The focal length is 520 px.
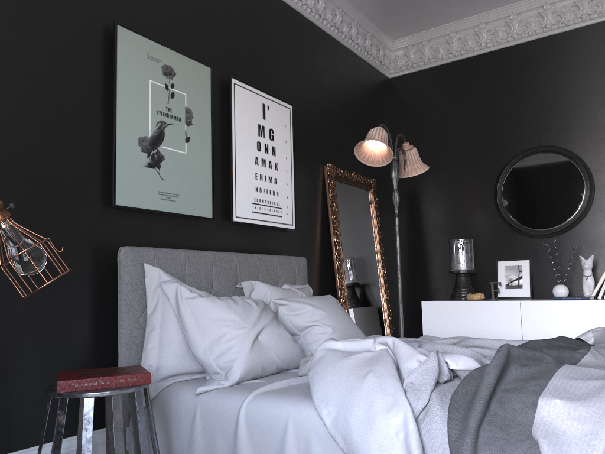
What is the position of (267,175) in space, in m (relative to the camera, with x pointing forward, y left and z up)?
(4.08, 0.27, 0.48)

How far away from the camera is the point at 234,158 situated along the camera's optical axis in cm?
377

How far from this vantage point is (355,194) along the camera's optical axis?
17.3 feet

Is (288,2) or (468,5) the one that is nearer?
(288,2)

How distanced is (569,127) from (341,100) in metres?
2.26

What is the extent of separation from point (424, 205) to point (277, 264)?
2614 millimetres

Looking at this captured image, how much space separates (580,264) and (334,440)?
3.95 meters

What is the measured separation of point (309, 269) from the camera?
4.55m

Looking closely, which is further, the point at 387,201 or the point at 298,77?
the point at 387,201

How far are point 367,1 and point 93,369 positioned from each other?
450 centimetres

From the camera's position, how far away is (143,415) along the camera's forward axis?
2.10 m

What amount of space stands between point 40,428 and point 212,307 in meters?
0.99

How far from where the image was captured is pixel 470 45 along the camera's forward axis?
18.7ft

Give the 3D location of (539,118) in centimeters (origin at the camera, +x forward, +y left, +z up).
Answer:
(530, -239, 120)

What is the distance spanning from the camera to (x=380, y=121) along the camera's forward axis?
5979 millimetres

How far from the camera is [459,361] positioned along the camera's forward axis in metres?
2.17

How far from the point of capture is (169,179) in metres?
3.25

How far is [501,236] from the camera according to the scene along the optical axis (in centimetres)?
543

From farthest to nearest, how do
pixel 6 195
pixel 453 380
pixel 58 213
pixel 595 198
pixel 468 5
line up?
pixel 468 5 > pixel 595 198 > pixel 58 213 > pixel 6 195 > pixel 453 380

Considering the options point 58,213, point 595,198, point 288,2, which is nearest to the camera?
point 58,213

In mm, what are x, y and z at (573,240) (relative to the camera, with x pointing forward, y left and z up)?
(5050, -2617, -33)

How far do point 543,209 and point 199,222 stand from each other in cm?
352

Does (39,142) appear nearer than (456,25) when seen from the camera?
Yes
